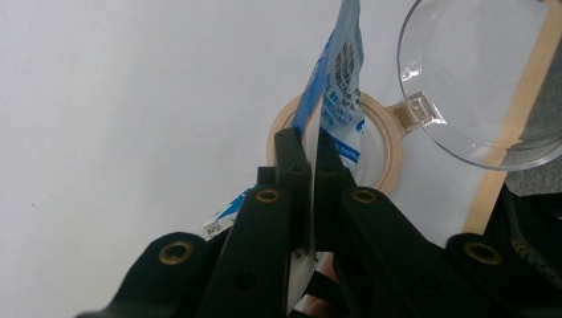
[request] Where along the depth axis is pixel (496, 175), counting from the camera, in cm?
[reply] About 26.2cm
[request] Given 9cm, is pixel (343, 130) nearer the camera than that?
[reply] No
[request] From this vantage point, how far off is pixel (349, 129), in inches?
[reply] About 5.4in
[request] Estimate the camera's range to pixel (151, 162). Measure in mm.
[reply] About 271mm
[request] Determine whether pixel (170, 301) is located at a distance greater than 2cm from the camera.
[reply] Yes
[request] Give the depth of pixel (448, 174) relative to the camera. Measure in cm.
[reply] About 26.1cm
